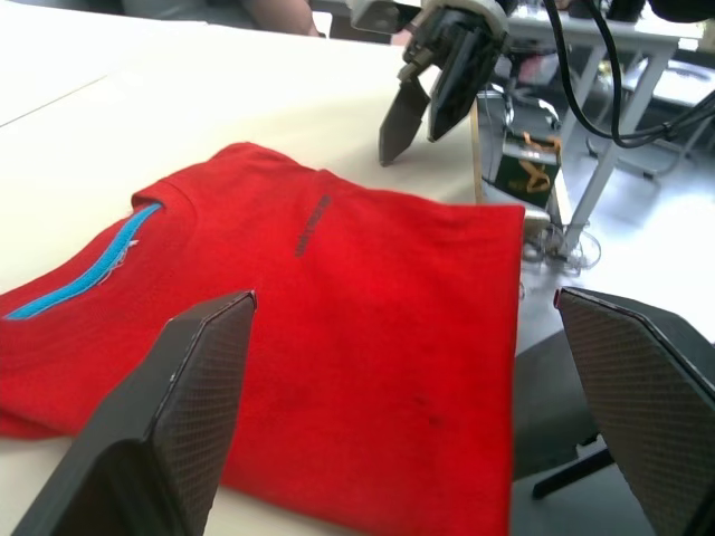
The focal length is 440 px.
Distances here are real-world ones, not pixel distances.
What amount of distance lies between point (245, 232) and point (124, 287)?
6.8 cm

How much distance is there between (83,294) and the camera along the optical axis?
7.97 inches

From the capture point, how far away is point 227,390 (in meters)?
0.081

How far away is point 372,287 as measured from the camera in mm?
218

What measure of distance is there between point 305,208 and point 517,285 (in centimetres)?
13.0

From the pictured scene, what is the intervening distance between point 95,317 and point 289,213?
0.116 m

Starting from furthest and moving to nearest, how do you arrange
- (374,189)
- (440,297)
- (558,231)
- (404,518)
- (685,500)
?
(558,231) > (374,189) > (440,297) > (404,518) > (685,500)

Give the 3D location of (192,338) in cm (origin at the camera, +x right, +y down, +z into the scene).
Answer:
(-2.6, 1.1, 7.2)

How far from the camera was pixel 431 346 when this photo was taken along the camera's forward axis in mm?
191

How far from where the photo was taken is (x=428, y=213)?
25.7 cm

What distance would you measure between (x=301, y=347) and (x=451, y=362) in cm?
6.4

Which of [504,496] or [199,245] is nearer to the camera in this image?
[504,496]

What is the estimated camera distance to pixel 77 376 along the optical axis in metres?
0.172

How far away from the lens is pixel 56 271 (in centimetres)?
21.2

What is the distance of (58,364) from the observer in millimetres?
176

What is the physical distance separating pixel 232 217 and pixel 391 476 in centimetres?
16.9

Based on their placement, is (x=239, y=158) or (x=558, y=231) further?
(x=558, y=231)

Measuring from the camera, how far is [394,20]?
0.316 metres

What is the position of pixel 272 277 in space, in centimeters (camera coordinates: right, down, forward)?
(-4.1, 0.5, 22.2)

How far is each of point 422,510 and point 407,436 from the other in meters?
0.026

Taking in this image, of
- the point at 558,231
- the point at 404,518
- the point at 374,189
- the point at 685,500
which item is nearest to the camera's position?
the point at 685,500

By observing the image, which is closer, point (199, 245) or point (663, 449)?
point (663, 449)

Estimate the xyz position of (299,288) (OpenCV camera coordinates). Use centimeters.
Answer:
(-2.7, 1.0, 21.7)
